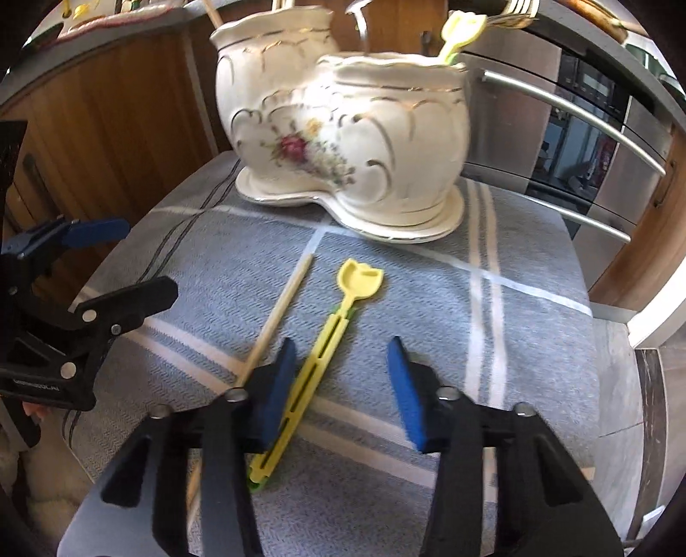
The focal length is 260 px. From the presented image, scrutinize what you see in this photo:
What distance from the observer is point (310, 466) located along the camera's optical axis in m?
0.096

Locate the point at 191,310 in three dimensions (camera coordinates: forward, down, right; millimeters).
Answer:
(151, 19, -96)

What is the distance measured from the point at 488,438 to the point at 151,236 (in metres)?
0.281

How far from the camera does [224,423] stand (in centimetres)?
6.3

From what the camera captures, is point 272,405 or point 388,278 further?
point 388,278

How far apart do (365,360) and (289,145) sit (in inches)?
5.14

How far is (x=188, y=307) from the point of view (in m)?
0.152

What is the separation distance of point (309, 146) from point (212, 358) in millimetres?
132

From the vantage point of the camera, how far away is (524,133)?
1.078ft

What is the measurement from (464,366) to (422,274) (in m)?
0.063

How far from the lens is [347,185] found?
0.141m

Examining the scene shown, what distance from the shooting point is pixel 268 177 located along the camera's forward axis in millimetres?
176

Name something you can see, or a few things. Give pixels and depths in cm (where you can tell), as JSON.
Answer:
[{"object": "grey striped cloth", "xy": [428, 300], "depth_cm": 14.8}, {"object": "steel oven", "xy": [578, 128]}, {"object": "wooden chopstick", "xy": [279, 312], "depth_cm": 14.8}, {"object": "white two-pot ceramic utensil holder", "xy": [343, 128], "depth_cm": 11.2}, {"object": "yellow plastic fork", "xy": [325, 342], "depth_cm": 12.9}]

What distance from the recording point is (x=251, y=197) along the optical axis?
0.615 feet

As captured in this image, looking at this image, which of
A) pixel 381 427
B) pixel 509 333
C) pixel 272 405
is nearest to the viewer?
pixel 272 405

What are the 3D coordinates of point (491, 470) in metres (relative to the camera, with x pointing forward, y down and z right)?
(0.084, 0.089, 0.071)

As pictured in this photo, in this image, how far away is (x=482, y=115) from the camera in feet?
1.097

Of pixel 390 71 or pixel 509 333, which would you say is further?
pixel 509 333
